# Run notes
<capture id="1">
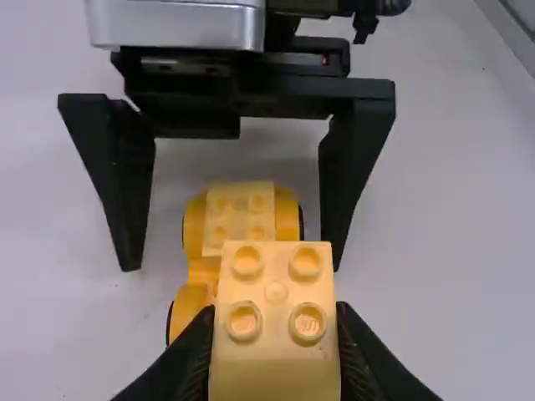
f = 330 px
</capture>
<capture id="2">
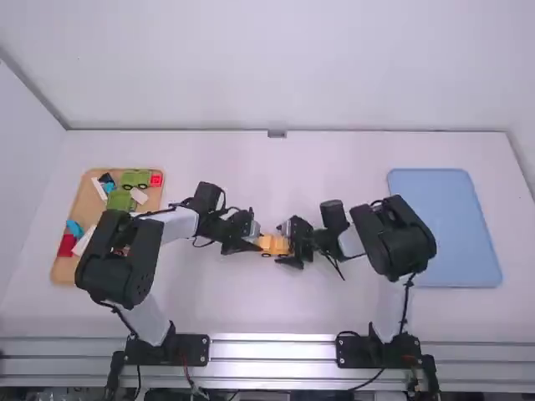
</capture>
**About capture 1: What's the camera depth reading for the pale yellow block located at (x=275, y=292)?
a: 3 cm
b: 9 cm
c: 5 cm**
b

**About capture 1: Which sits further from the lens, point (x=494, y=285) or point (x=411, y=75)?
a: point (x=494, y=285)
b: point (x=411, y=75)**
b

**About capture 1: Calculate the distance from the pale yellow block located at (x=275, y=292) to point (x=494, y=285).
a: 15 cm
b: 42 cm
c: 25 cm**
a

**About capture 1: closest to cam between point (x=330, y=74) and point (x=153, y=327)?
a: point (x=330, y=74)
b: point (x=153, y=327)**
a

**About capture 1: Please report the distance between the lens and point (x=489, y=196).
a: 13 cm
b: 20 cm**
b

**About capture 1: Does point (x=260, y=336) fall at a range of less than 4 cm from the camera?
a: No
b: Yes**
a

